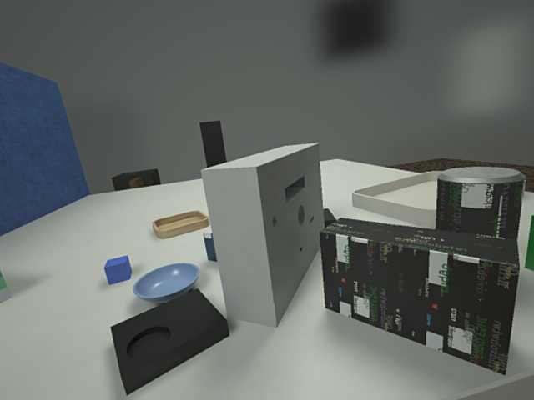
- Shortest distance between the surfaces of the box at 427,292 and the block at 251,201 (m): 0.037
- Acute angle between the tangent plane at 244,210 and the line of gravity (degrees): 0
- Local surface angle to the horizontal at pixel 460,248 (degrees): 0
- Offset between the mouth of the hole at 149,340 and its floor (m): 0.006
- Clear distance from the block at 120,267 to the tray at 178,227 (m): 0.123
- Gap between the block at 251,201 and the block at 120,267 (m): 0.182
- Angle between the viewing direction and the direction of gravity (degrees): 76
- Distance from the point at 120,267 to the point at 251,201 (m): 0.258
